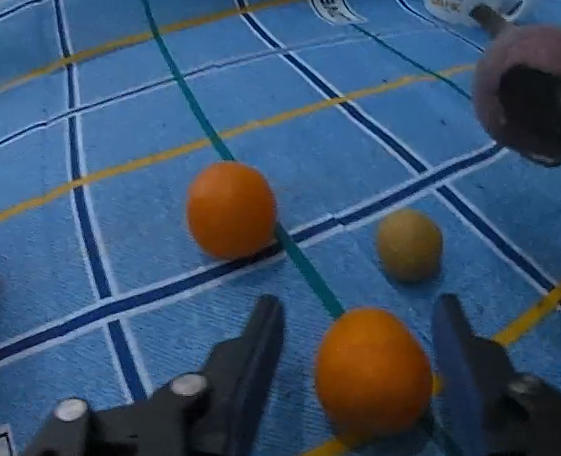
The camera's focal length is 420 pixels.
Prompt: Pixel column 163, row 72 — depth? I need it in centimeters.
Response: 27 cm

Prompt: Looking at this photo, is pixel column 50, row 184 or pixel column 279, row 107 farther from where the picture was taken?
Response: pixel column 279, row 107

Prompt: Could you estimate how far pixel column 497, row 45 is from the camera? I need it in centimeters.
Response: 11 cm

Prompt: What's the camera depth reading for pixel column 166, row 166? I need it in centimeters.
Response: 20 cm

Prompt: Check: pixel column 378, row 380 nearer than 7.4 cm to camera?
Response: no

